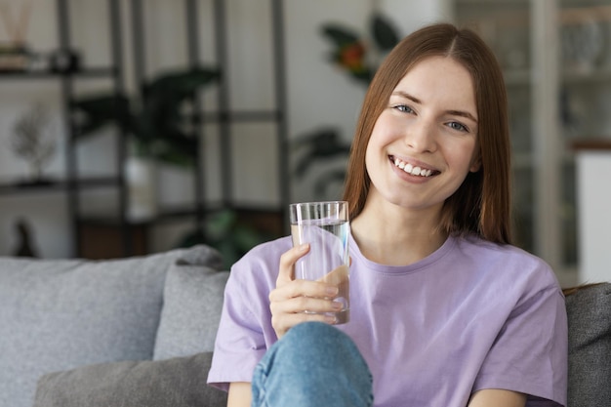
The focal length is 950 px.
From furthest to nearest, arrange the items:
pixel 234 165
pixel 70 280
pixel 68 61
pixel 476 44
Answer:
1. pixel 234 165
2. pixel 68 61
3. pixel 70 280
4. pixel 476 44

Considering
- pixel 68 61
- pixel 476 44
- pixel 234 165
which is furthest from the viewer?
pixel 234 165

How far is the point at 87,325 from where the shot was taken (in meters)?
1.98

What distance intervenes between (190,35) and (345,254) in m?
3.67

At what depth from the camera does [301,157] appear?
18.0ft

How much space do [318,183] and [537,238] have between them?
140cm

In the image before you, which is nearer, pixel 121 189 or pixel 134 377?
pixel 134 377

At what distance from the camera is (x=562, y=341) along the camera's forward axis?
1595 millimetres

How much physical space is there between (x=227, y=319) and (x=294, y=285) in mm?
269

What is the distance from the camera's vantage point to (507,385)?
1.53 meters

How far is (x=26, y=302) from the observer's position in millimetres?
2039

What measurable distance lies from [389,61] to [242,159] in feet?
11.9

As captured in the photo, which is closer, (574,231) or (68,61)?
(68,61)

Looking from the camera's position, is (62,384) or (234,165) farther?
(234,165)

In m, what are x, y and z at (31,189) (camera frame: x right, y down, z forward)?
(-1.19, -0.06, 4.11)

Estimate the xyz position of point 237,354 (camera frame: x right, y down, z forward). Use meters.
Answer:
(-0.11, 0.25, 1.58)

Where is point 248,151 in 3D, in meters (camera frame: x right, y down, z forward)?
(-0.32, -0.29, 5.25)

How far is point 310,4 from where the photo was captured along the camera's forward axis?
17.9ft

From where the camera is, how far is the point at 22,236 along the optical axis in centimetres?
402

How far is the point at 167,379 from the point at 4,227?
2.84 meters

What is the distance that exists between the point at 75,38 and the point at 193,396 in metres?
3.18

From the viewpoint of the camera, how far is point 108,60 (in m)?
4.63

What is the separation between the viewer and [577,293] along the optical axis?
1.68 meters
